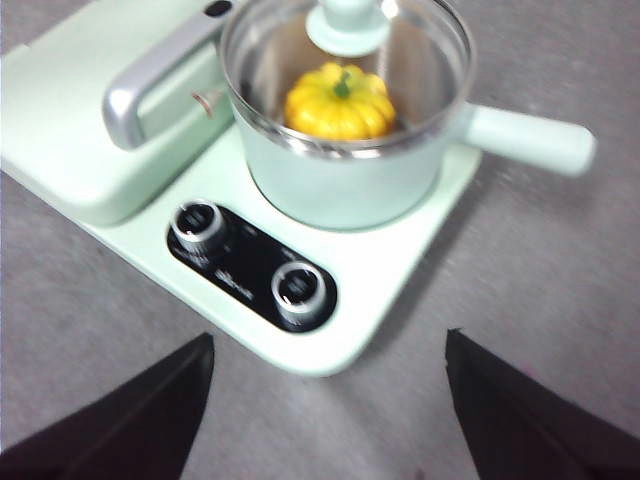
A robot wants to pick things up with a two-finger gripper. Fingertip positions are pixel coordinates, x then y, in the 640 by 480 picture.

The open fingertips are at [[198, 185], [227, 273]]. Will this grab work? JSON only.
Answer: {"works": true}

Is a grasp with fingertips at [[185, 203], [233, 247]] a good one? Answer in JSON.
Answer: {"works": true}

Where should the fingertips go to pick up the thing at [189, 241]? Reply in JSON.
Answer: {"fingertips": [[190, 194], [220, 268]]}

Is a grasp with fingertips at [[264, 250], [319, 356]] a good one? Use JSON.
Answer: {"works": false, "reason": "blocked"}

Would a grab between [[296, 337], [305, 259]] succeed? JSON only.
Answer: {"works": true}

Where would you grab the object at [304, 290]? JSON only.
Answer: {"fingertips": [[257, 302], [341, 292]]}

